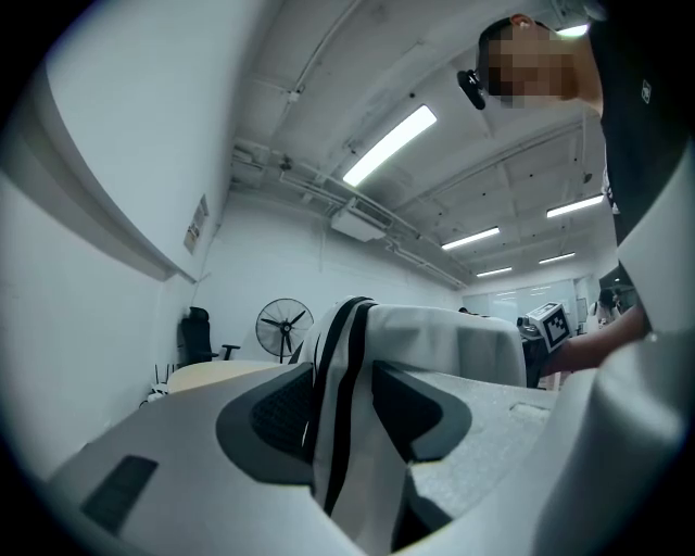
Question: Estimate, in the real 3D scene, the distance from pixel (217, 169) to pixel (447, 216). (Unit: centimeters)
Answer: Straight line: 450 cm.

Question: What's the range from the camera to pixel (242, 163) in centimeters?
Answer: The camera is 175 cm from pixel (242, 163).

Question: Looking at this photo, would you say pixel (217, 169) is nearer to the camera than pixel (380, 193)?
Answer: Yes

Question: Given 700 cm, is pixel (363, 272) nearer the camera than that?
Answer: Yes

Question: Estimate the camera's range to pixel (447, 216). (Unit: centimeters)
Answer: Roughly 355 cm from the viewpoint.

Question: Kindly provide the distance between pixel (380, 193) and pixel (407, 272). (Unit: centimeters)
Answer: Roughly 241 cm.

Question: How far away does pixel (407, 272) sit from the point where this was shot in centimeters?
Answer: About 453 cm from the camera.

